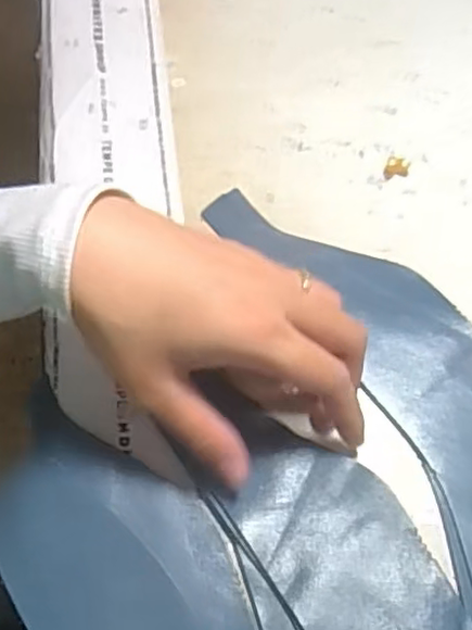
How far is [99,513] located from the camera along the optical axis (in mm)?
277

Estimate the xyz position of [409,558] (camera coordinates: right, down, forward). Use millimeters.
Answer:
(72, 102, 274)

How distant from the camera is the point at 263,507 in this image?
0.283 metres

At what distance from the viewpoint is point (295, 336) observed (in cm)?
26.2

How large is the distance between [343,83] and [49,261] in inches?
9.85

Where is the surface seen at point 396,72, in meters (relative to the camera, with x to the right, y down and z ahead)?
(0.094, -0.139, 0.434)

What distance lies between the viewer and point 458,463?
0.987 ft

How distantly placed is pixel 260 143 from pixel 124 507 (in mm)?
222

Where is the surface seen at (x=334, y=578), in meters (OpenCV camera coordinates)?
(0.040, 0.108, 0.269)

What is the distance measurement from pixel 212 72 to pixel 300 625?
31.6 cm

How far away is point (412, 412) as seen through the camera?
0.314m

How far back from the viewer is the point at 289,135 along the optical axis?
406 millimetres

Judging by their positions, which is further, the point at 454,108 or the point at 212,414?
the point at 454,108

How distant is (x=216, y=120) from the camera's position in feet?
1.358

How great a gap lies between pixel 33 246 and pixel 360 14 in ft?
0.999

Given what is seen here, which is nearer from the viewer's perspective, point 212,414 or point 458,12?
point 212,414

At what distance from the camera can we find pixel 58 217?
247 mm

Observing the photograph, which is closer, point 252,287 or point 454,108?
point 252,287

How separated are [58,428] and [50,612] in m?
0.083

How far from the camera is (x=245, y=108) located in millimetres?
416

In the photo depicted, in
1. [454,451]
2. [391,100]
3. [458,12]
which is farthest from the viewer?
[458,12]

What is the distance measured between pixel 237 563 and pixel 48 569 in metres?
0.079

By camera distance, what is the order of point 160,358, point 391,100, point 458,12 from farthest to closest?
point 458,12 → point 391,100 → point 160,358
